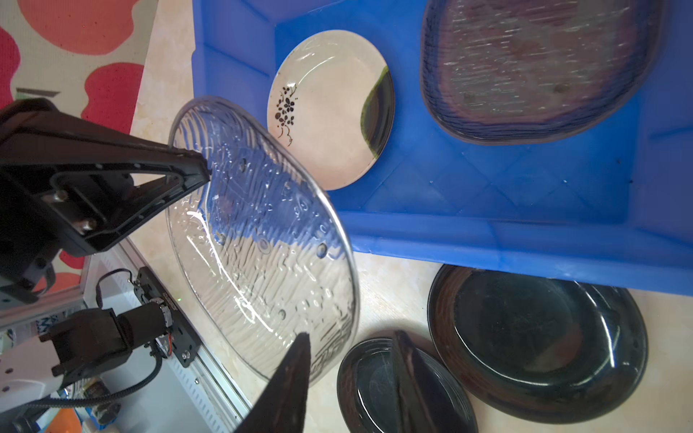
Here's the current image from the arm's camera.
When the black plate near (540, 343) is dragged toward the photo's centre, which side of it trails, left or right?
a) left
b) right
b) right

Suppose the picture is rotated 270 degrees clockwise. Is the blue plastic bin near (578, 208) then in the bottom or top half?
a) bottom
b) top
b) top

